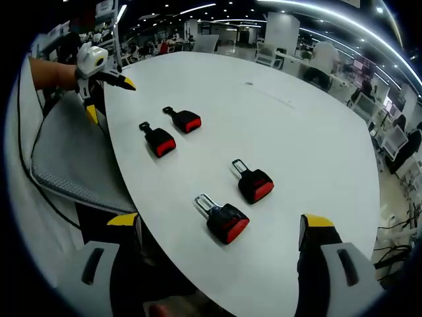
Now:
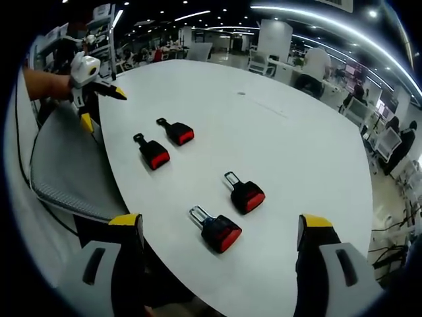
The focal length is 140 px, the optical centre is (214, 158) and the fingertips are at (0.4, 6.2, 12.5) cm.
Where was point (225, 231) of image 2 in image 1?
[231, 221]
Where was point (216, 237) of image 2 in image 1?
[223, 227]
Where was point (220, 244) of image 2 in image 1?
[226, 234]
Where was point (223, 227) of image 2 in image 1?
[230, 217]
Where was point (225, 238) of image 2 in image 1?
[232, 228]
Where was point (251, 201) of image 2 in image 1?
[259, 189]
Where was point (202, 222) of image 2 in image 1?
[208, 211]
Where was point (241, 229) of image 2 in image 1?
[248, 219]
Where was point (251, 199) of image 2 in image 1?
[259, 187]
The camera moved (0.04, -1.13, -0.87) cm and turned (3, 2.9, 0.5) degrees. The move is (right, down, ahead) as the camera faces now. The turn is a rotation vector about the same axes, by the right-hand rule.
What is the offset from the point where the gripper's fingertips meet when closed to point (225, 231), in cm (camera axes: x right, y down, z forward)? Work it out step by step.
Match in image 1: (231, 221)
Lens distortion: small
With the camera's turn undone = (231, 221) rotated by (-3, -2.9, -0.5) degrees = (225, 230)
Parallax in y = 230 - 231 = -1 px, too small to triangulate
Depth ≈ 19.3 cm
Right of the camera ≈ 1.6 cm
Down from the camera ≈ 11.0 cm
Offset = (right, down, depth) - fingertips = (1.6, 11.0, 19.3) - (0.4, 6.2, 12.5) = (1.2, 4.8, 6.8) cm
Between the fingers? no
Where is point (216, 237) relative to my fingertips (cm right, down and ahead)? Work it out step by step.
Match in image 1: (223, 227)
Lens distortion: too large to triangulate
Depth ≈ 18.9 cm
Right of the camera ≈ 0.3 cm
Down from the camera ≈ 12.0 cm
Offset = (right, down, depth) - fingertips = (0.3, 12.0, 18.9) - (0.4, 6.2, 12.5) = (-0.1, 5.8, 6.4) cm
Between the fingers? no
